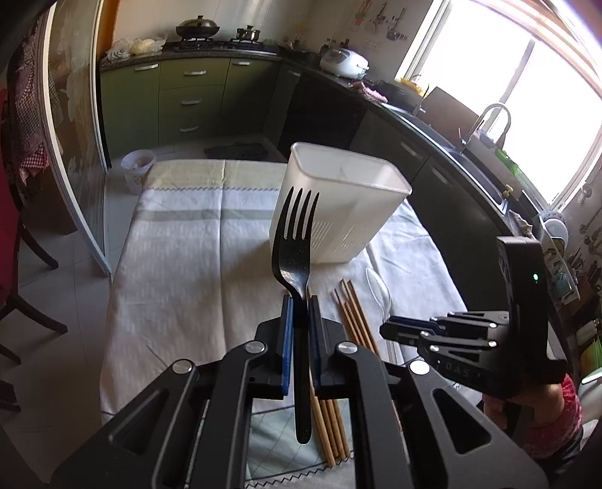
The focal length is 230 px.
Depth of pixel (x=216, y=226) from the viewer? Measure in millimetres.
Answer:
roughly 329 millimetres
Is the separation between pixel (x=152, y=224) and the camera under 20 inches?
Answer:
yes
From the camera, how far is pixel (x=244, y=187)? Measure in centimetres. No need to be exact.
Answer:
roughly 40 centimetres
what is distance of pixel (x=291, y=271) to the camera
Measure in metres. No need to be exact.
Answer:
roughly 0.13 metres
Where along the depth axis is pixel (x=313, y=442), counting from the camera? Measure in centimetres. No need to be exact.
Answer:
roughly 19 centimetres
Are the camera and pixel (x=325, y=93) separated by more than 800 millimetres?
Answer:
yes
